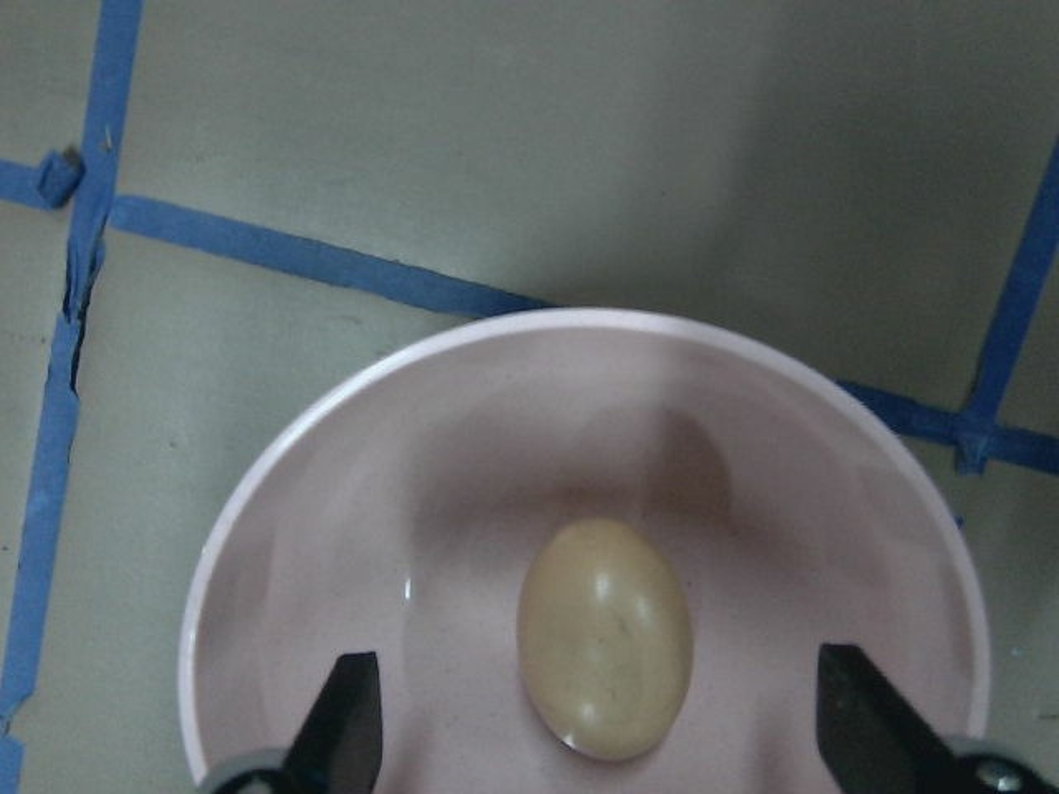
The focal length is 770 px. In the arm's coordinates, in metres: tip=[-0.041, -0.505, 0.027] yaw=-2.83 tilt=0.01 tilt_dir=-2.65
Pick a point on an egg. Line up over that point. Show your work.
Egg: at (604, 639)
Where the gripper would land: (588, 644)
Gap right in the picture ≈ 0.003 m
Gap up in the picture ≈ 0.001 m
Picture right, in the arm's axes = (cos(yaw), sin(yaw)) = (cos(-2.83), sin(-2.83)) = (-0.952, -0.307)
Picture up, in the arm's axes = (-sin(yaw), cos(yaw)) = (0.307, -0.952)
Move = gap right × picture right + gap up × picture up = 0.003 × (-0.952, -0.307) + 0.001 × (0.307, -0.952) = (-0.003, -0.002) m
Target = tip + move = (-0.041, -0.505) + (-0.003, -0.002) = (-0.044, -0.507) m
Length of the move = √((-0.003)² + (-0.002)²) = 0.004 m
Lined up already (within 0.02 m)? 0.004 < 0.02, so yes
